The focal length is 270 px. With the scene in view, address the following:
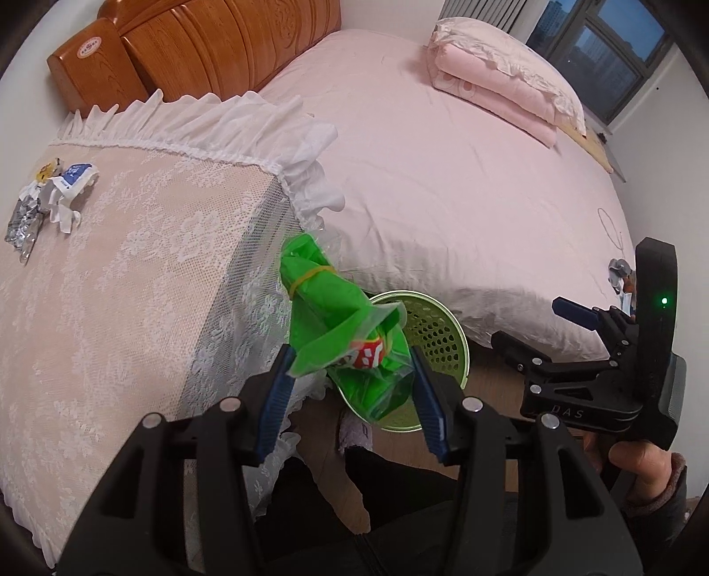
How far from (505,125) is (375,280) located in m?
0.95

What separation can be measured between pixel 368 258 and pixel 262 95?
26.54 inches

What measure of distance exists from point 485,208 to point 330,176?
1.383 ft

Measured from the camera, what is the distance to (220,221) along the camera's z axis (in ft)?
0.67

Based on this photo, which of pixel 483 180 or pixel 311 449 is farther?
pixel 311 449

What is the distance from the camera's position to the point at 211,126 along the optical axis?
0.750 feet

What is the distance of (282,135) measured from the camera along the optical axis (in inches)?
9.29

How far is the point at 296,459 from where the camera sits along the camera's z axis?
0.76 meters

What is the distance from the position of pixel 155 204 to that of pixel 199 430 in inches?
9.16

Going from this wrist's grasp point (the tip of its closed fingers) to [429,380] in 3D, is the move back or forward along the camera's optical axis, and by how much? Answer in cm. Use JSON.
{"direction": "back", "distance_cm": 4.2}

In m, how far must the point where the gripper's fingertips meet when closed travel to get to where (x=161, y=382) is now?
0.14

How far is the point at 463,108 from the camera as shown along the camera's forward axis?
0.85 meters

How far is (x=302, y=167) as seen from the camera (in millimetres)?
243

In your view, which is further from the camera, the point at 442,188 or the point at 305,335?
the point at 442,188

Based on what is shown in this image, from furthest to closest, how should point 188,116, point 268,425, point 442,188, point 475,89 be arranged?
point 475,89 → point 442,188 → point 188,116 → point 268,425

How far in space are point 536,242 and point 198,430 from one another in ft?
2.82

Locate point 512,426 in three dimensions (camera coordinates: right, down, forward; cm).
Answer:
(5.1, 4.3, 6.7)

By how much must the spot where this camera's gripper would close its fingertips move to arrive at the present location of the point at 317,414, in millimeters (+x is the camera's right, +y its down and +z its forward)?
(-119, 423, 790)

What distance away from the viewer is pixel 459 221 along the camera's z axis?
63.0 centimetres

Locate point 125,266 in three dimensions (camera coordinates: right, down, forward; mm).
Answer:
(-198, -19, 180)

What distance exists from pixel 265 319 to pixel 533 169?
1065 mm

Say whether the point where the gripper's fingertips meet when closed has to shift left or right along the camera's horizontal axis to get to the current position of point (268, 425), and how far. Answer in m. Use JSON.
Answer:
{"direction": "left", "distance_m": 0.025}

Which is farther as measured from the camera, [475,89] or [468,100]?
[468,100]

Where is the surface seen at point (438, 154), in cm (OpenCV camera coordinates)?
(26.1, -39.6, 71.0)

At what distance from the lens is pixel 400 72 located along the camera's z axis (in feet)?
2.90

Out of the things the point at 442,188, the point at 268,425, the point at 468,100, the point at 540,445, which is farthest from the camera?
the point at 468,100

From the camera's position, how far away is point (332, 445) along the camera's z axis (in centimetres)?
89.2
